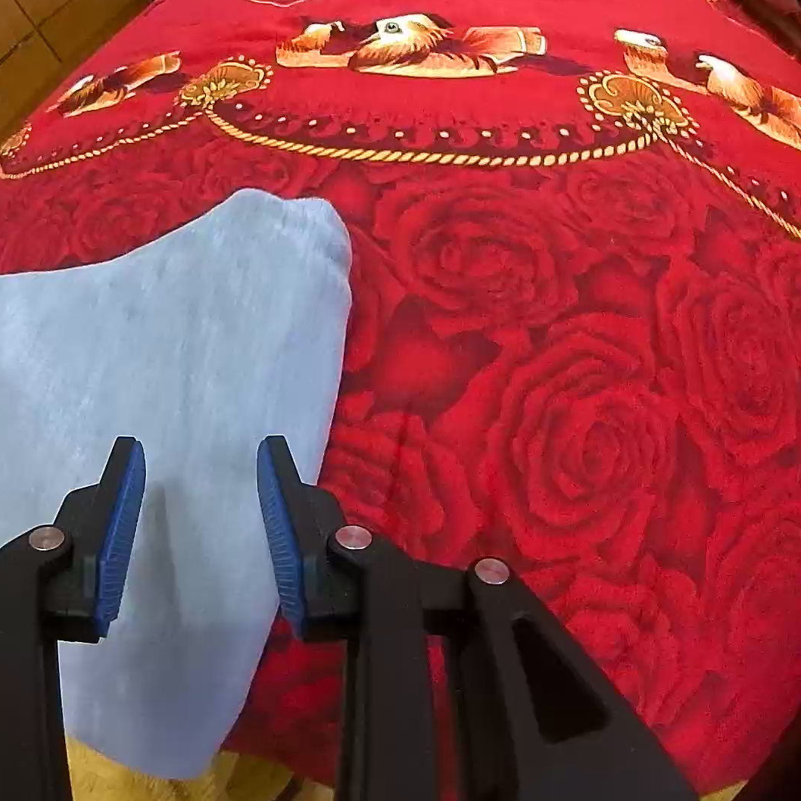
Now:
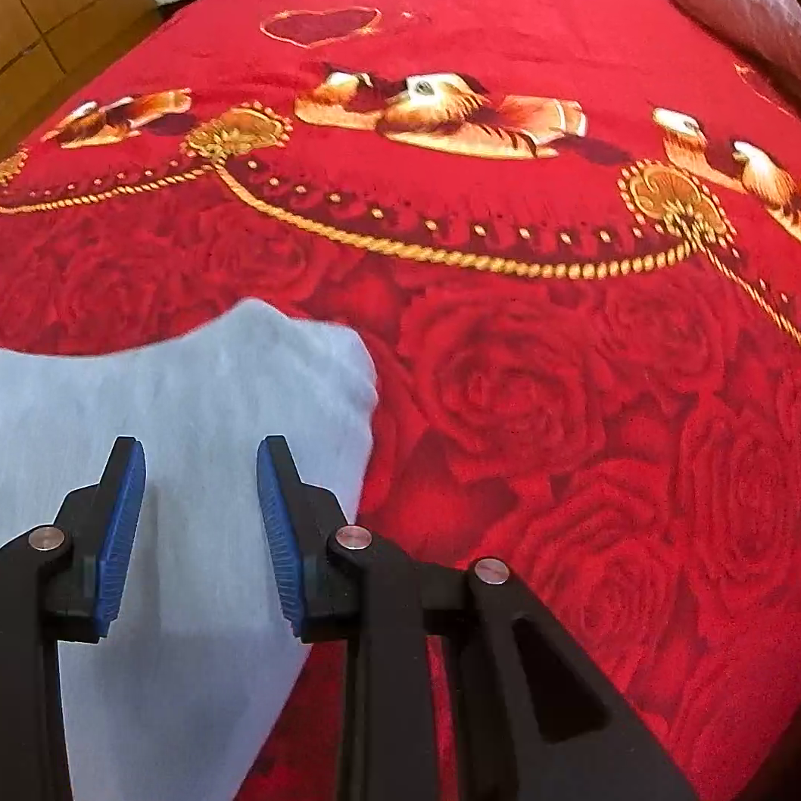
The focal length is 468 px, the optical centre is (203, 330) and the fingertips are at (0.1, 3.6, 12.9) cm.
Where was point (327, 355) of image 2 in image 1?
[304, 216]
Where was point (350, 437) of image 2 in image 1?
[330, 284]
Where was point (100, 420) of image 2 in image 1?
[112, 307]
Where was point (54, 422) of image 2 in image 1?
[72, 318]
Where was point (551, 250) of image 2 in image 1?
[512, 146]
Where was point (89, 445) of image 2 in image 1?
[103, 329]
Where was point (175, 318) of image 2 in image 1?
[175, 226]
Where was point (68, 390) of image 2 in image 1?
[83, 289]
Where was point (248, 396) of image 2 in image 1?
[240, 258]
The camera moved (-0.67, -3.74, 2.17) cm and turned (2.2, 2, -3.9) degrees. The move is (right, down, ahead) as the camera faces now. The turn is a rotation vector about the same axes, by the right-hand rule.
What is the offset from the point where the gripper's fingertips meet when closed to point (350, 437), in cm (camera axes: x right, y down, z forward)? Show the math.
Match in image 1: (330, 284)
Lens distortion: small
Corrected for the turn = (330, 284) rotated by (-2.2, -2, 3.9) degrees = (314, 310)
Shift in y = 310 - 437 = -127 px
Pixels from centre = 310 - 330 = -20 px
Depth = (focal length × move down - pixels from centre × move ahead) / shift = (468 × (-3.74) - (-20) × 2.17) / (-127) = (-1750.32 - (-43.4)) / (-127) = -1706.92 / (-127) = 13.4 cm
Right of the camera ≈ 4.5 cm
Down from the camera ≈ 3.3 cm
Offset = (right, down, depth) - fingertips = (4.5, 3.3, 13.4) - (0.1, 3.6, 12.9) = (4.4, -0.3, 0.5) cm
Is that point where the fingertips would close? maybe
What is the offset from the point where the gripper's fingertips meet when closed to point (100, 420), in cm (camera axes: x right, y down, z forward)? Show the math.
Match in image 1: (112, 307)
Lens distortion: small
Corrected for the turn = (112, 307) rotated by (-2.2, -2, 3.9) degrees = (96, 318)
Shift in y = 318 - 420 = -102 px
Pixels from centre = 318 - 330 = -12 px
Depth = (focal length × move down - pixels from centre × move ahead) / shift = (468 × (-3.74) - (-12) × 2.17) / (-102) = (-1750.32 - (-26.04)) / (-102) = -1724.28 / (-102) = 16.9 cm
Right of the camera ≈ -3.8 cm
Down from the camera ≈ 3.4 cm
Offset = (right, down, depth) - fingertips = (-3.8, 3.4, 16.9) - (0.1, 3.6, 12.9) = (-3.9, -0.2, 4.0) cm
Is that point where the fingertips would close? no
